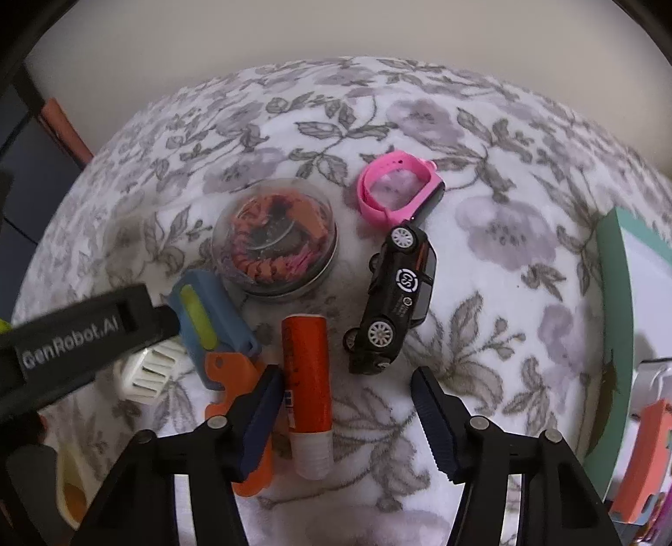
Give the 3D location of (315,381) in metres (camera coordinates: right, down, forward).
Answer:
(-0.009, 0.045, 0.106)

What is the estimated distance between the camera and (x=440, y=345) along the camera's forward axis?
122 millimetres

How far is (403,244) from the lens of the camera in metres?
0.11

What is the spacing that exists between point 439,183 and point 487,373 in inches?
4.42

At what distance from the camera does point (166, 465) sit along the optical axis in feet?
0.18

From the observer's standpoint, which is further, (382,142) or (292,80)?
(292,80)

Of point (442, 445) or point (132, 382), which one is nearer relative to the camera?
point (442, 445)

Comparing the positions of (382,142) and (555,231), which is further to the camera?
(382,142)

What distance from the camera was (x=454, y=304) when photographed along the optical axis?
13.0 cm

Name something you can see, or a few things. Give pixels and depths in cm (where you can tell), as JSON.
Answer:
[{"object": "pink watch band", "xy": [395, 188]}, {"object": "teal-rimmed white tray", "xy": [614, 324]}, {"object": "white clip", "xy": [658, 376]}, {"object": "black toy car", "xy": [395, 297], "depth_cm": 10.7}, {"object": "orange glue stick", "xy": [307, 385], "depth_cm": 10.6}]

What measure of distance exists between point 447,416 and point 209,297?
128 mm

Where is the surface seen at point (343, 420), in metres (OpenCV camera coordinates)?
(0.003, 0.069, 0.114)

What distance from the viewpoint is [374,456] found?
10.3 centimetres

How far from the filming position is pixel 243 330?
0.12 meters

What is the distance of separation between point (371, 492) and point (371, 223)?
0.480 feet

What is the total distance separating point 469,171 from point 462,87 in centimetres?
16.7

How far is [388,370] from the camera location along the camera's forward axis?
0.12 meters

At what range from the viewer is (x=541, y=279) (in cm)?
12.7
